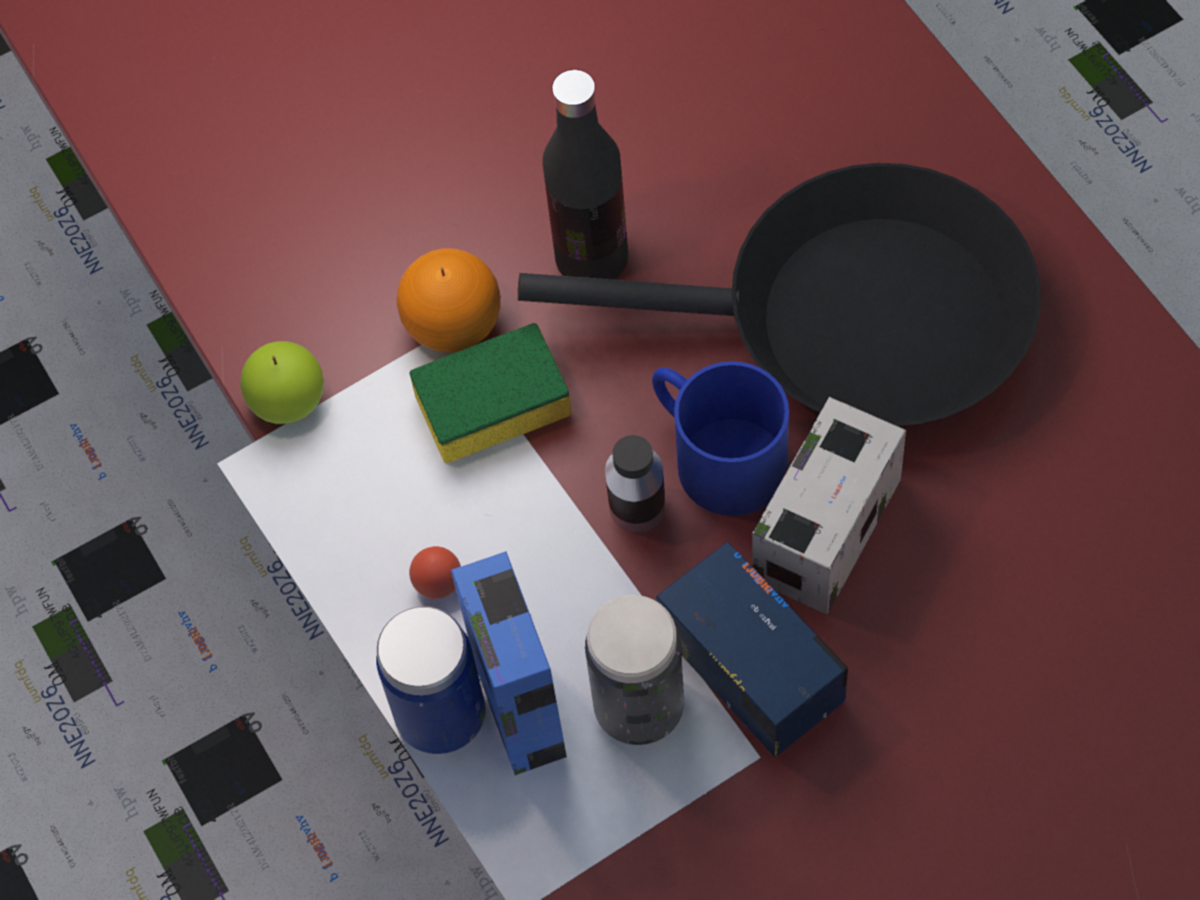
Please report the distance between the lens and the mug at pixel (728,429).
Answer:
197 centimeters
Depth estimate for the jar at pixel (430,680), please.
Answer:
176 centimeters
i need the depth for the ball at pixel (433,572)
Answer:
189 centimeters
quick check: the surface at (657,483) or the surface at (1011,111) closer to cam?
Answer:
the surface at (657,483)
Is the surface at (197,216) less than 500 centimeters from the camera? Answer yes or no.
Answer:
yes
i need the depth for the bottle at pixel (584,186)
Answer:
192 centimeters
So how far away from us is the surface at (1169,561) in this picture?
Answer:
190 centimeters
